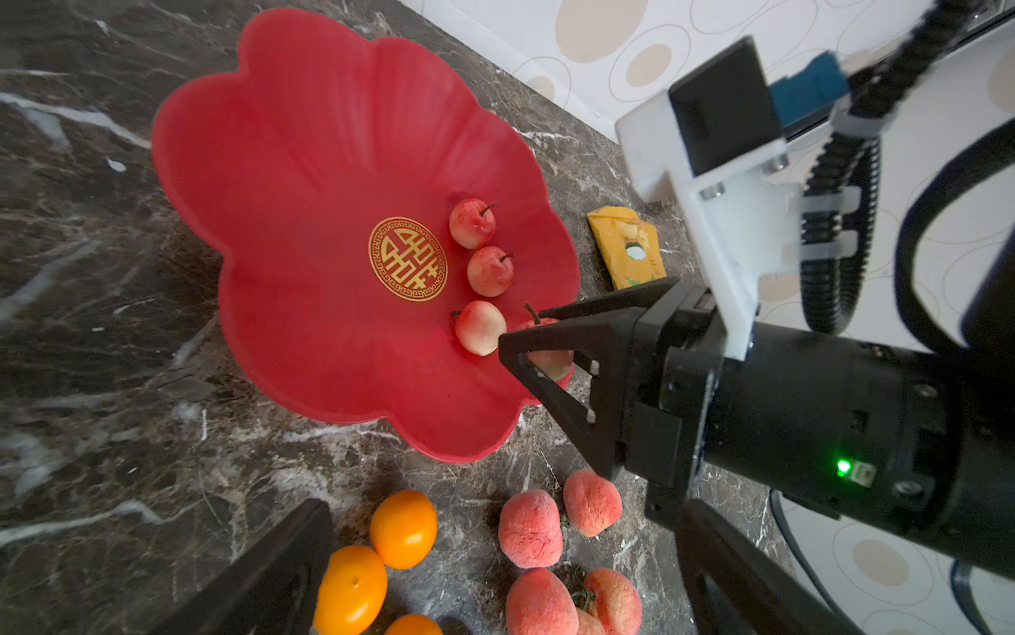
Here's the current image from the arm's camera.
**Width of the peach located at (530,536) please. Use a full sentence.**
Edge to edge, the peach located at (530,536) spans 3.9cm.

**What's the z-distance of the peach located at (530,536) from the camera? Use a full sentence.**
From where the picture was taken, the peach located at (530,536) is about 21.3cm away.

**In this picture, how far from the camera is the red fruit bowl located at (322,153)? Use a full sentence.**
In camera coordinates, the red fruit bowl located at (322,153) has a depth of 21.8cm.

